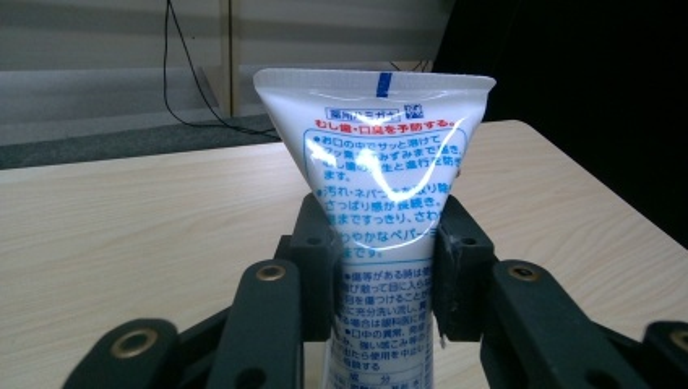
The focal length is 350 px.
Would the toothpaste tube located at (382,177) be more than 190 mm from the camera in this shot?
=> No
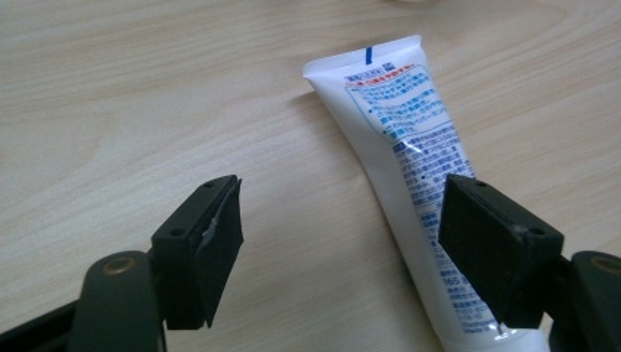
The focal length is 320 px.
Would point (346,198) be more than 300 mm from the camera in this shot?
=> No
